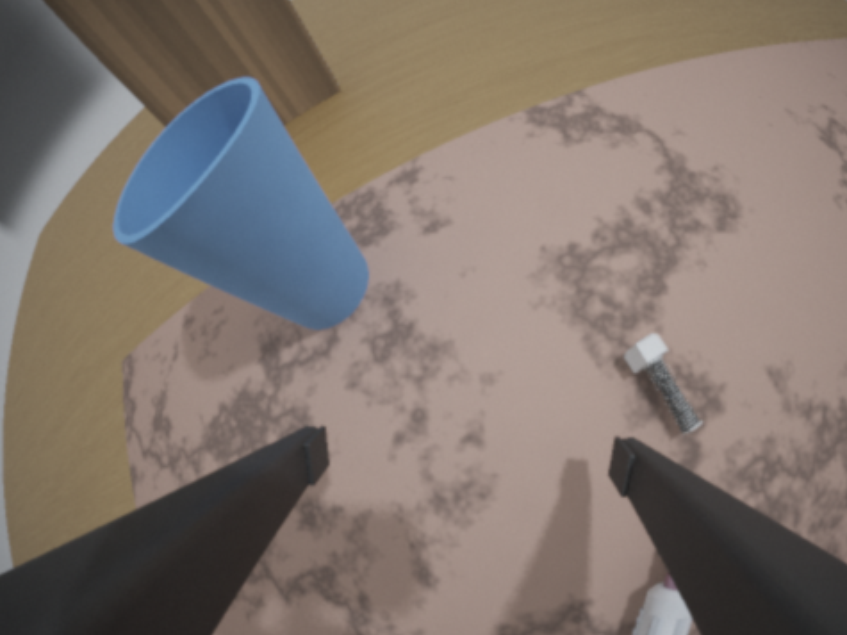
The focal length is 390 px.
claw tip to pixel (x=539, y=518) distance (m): 0.049
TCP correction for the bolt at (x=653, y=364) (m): right by 0.072 and up by 0.023
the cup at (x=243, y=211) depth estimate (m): 0.101
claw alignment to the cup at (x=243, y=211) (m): left by 0.069 and up by 0.078
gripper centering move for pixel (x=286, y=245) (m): left by 0.065 and up by 0.068
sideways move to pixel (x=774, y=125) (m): right by 0.203
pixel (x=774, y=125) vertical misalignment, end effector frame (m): up by 0.168
